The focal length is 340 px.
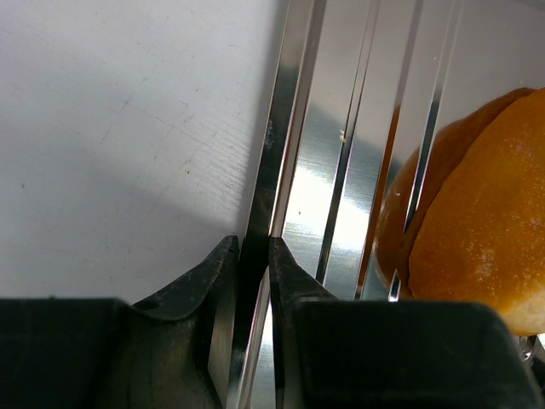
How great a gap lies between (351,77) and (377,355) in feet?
0.483

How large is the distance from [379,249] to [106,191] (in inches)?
5.13

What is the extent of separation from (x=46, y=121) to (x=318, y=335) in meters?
0.139

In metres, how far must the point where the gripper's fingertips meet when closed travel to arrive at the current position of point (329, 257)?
0.040

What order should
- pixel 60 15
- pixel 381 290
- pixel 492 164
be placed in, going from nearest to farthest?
pixel 60 15 < pixel 492 164 < pixel 381 290

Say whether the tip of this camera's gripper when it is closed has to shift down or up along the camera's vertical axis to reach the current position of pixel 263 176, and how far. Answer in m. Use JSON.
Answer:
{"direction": "up", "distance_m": 0.031}

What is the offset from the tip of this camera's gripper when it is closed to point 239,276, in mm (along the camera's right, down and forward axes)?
(-7, 15, 4)

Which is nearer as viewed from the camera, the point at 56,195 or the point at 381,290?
the point at 56,195

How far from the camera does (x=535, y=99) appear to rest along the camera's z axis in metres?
0.153

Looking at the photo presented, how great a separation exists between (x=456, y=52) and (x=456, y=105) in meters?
0.026

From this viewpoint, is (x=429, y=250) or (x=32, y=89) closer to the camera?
(x=32, y=89)

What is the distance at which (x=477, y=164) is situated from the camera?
158 millimetres

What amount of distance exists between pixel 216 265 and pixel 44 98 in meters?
0.094

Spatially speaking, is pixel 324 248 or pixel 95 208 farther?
pixel 324 248

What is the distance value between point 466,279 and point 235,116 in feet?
0.412

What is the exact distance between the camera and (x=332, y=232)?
0.532 ft

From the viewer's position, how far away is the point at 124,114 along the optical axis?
134mm

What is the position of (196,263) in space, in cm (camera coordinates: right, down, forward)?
(-3.1, 2.5, 14.8)

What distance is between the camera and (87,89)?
129 millimetres

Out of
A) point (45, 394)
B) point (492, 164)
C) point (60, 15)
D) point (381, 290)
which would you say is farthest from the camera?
point (381, 290)

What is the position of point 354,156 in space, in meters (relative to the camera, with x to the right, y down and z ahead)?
(0.042, -0.025, 0.160)

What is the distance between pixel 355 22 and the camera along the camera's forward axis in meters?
0.150

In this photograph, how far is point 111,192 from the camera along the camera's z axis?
0.137 m

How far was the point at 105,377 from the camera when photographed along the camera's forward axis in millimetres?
35

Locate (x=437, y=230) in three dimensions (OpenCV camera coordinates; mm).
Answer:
(83, 11, 161)

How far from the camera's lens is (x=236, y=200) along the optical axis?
0.493ft

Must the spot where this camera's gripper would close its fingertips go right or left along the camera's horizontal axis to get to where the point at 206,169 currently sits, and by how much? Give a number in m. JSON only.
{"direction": "left", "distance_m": 0.020}
